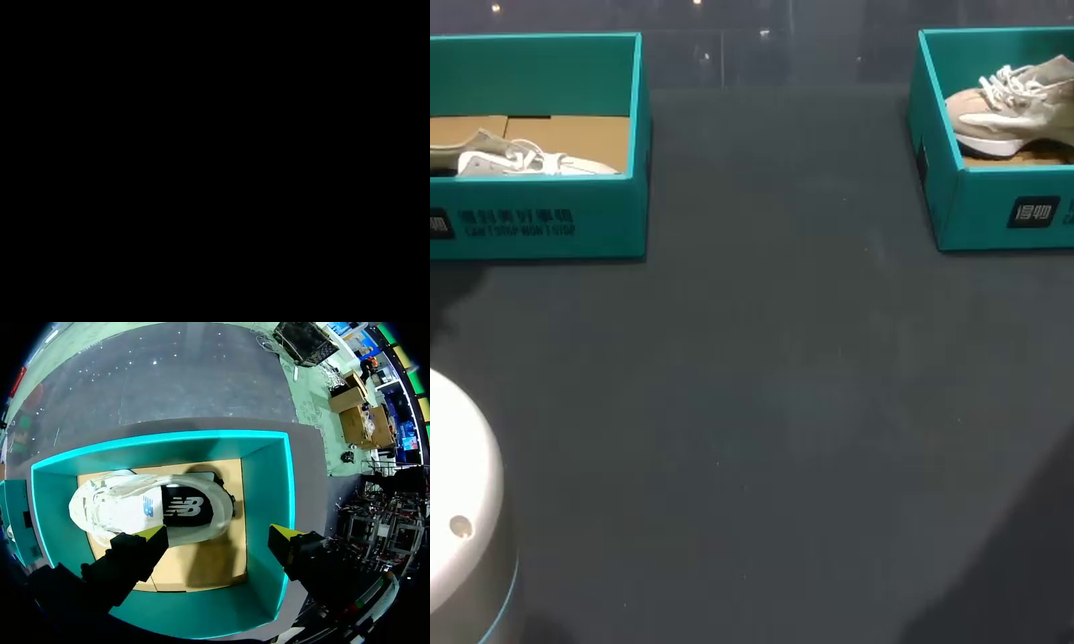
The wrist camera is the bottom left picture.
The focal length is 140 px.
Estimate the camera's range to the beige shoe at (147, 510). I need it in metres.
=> 0.150 metres.
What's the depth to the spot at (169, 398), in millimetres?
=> 976 millimetres.
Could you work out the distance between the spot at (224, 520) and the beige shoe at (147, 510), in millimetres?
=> 90 millimetres.
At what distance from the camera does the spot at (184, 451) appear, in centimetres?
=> 15.4 centimetres.
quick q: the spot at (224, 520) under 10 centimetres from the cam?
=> No.
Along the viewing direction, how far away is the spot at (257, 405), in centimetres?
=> 113.1 centimetres.
